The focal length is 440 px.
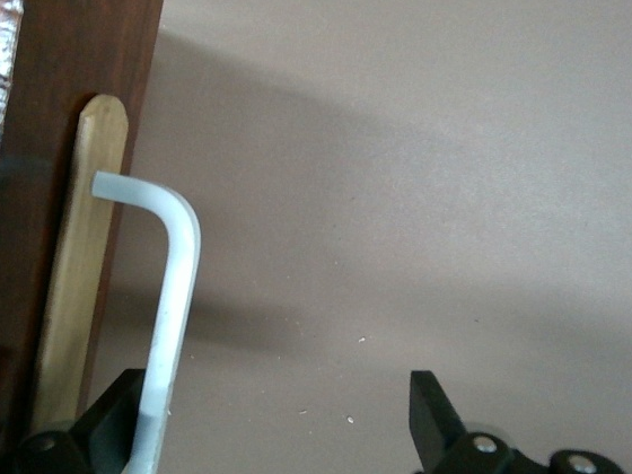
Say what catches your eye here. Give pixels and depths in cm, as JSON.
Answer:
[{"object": "handle", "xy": [175, 314], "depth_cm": 11.5}]

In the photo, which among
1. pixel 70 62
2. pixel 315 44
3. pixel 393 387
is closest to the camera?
pixel 70 62

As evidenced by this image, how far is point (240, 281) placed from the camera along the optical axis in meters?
0.278

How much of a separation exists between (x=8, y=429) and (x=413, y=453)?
0.254 metres

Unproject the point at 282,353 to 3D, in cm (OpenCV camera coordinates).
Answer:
(-2.2, 7.6, 28.4)

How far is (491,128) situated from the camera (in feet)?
0.910

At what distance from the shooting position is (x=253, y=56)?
26.5 centimetres

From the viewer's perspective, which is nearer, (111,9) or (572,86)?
(111,9)

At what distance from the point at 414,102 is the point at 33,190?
0.231m

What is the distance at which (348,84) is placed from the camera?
10.61 inches

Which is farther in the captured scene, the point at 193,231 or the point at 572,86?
the point at 572,86

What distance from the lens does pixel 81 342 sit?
12.7 centimetres

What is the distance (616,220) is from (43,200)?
322mm

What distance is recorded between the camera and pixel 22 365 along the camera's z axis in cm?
10.9

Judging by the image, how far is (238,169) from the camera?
0.271 m

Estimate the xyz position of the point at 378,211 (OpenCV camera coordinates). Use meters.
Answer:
(0.040, -0.016, 0.279)

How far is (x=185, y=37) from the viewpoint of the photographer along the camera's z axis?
0.857 ft

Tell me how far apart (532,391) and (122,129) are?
29.8 centimetres
